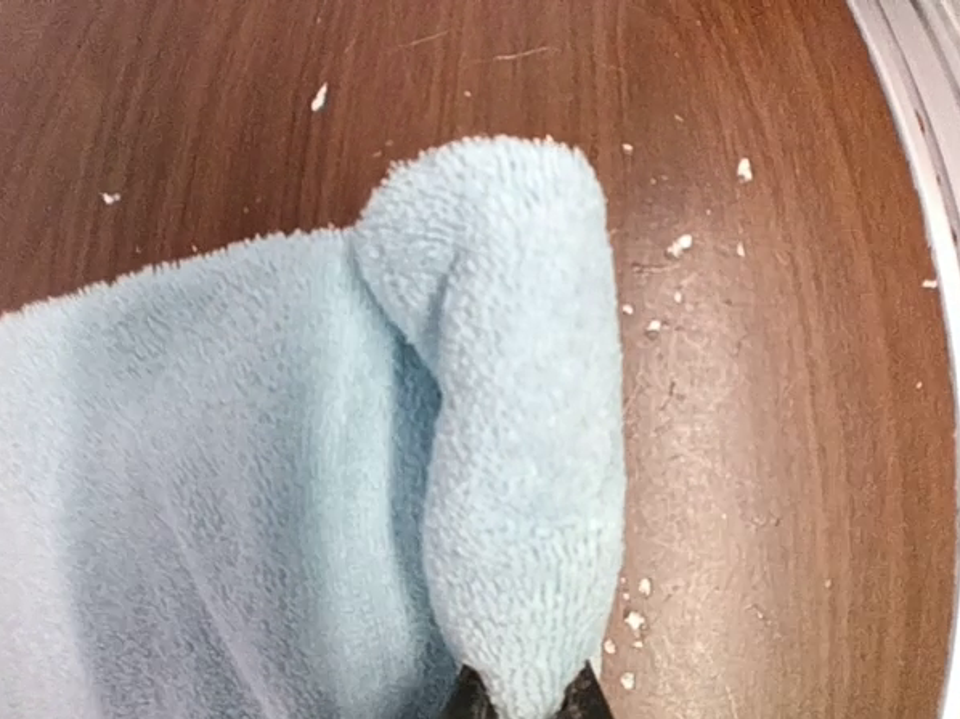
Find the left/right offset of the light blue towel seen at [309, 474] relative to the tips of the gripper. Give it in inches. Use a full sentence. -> Lining my fingers up with the light blue towel seen at [309, 474] takes a sideways move of 1.7 in left.
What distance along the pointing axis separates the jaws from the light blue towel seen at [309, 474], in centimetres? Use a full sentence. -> The approach depth from the fingertips to the light blue towel seen at [309, 474] is about 2.1 cm.
